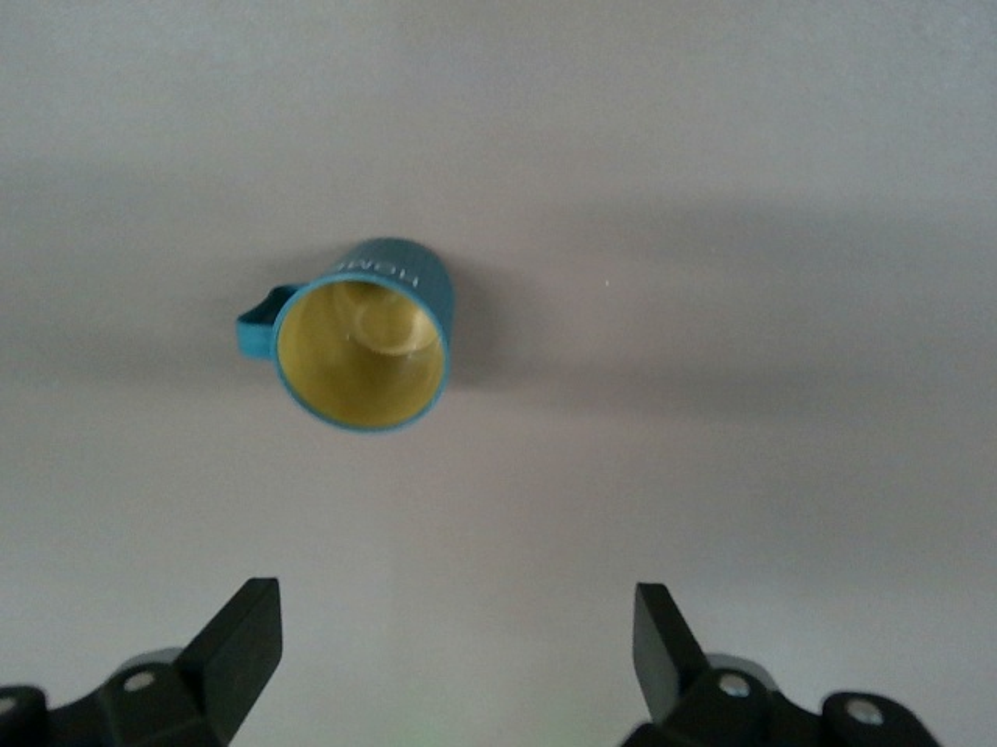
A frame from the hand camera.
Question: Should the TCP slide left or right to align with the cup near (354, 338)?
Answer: left

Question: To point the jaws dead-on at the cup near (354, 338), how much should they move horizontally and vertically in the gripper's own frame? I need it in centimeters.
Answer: left 8 centimeters; up 6 centimeters

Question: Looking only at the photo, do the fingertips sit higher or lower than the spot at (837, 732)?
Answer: higher

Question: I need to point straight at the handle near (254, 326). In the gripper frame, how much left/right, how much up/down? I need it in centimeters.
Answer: left 11 centimeters; up 7 centimeters

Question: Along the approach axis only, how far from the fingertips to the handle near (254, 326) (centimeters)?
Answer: 14 centimeters

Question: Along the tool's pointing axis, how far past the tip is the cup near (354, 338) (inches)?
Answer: 9 inches

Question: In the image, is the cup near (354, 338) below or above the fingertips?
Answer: above

